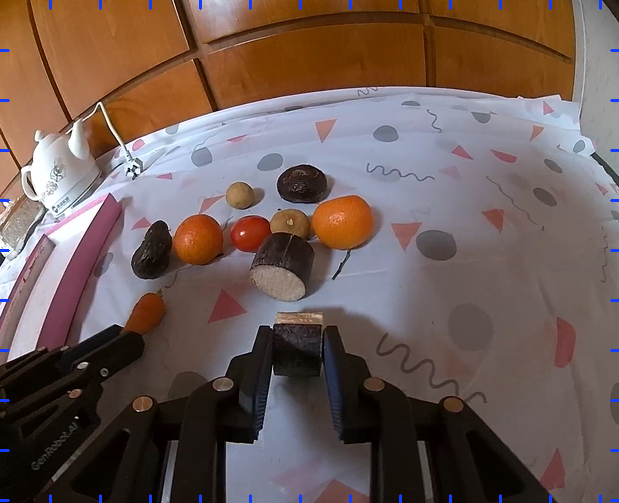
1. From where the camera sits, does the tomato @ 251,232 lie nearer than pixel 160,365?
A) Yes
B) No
B) No
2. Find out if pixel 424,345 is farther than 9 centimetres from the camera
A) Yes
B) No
A) Yes
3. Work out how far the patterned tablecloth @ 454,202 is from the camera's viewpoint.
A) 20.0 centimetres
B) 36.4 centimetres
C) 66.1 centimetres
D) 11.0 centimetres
A) 20.0 centimetres
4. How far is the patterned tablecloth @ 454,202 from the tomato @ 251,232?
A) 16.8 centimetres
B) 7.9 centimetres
A) 16.8 centimetres
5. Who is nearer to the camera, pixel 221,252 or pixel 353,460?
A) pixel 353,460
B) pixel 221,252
A) pixel 353,460
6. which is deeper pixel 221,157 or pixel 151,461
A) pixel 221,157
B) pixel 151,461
A) pixel 221,157
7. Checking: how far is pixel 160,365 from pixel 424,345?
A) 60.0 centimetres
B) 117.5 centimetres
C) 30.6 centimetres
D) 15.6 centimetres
D) 15.6 centimetres
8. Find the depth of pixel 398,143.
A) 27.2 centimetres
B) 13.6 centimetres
A) 27.2 centimetres
